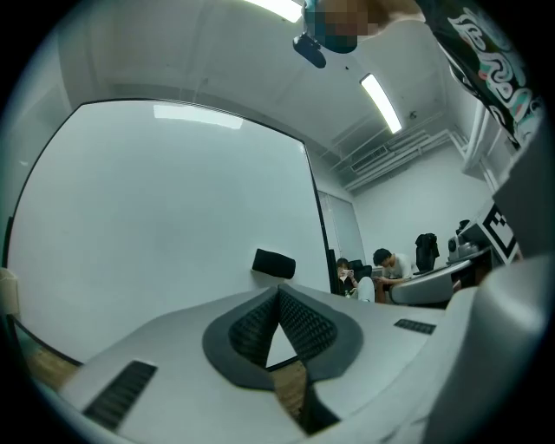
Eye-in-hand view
Range to the point at (344, 284)?
156.5cm

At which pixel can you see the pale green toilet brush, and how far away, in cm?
I don't see any pale green toilet brush in this image.

What is the distance between the point at (272, 270) and the point at (217, 149), measured point to point?
39.3cm

The eraser is how far from the camera?
29.8cm

